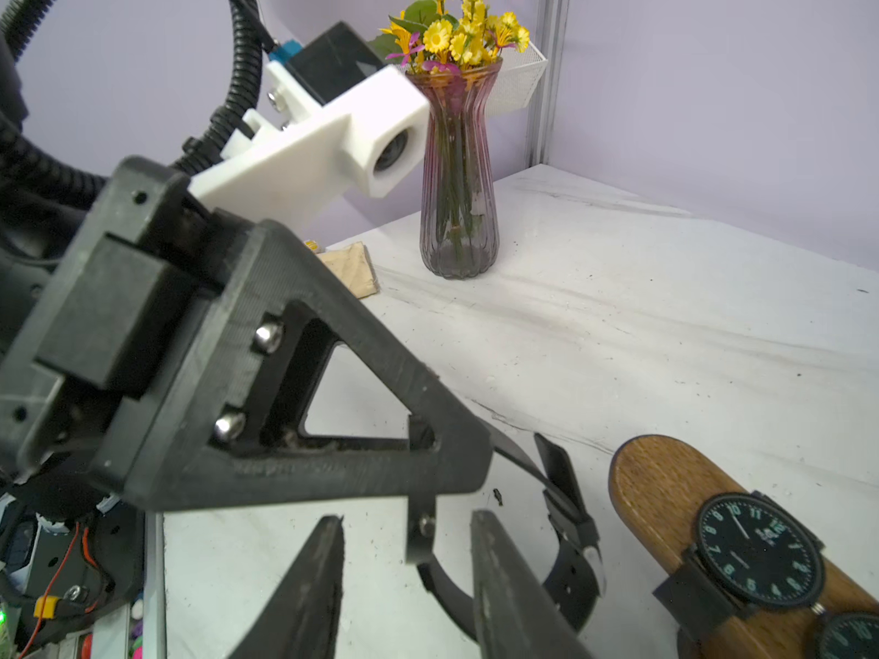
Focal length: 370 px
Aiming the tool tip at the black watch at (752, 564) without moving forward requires 140 mm right and 61 mm down.
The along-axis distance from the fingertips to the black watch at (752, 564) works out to 31 mm.
